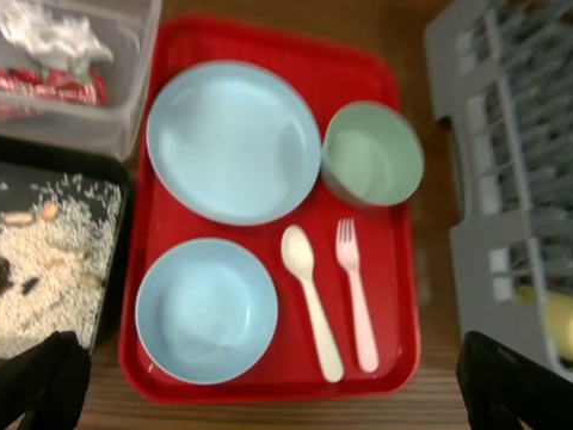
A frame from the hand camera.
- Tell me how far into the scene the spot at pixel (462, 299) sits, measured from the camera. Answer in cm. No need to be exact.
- Close to 46 cm.
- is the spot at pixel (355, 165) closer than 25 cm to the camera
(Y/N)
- N.
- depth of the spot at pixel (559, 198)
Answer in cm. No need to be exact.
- It's 53 cm away.
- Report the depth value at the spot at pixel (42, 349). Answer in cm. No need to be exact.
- It's roughly 8 cm from the lens.
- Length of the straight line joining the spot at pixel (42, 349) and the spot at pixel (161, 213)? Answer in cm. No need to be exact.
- About 31 cm, straight-line.
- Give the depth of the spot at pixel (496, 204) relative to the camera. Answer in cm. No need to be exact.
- The depth is 44 cm.
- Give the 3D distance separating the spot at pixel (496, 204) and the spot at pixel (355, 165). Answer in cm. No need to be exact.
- ~16 cm
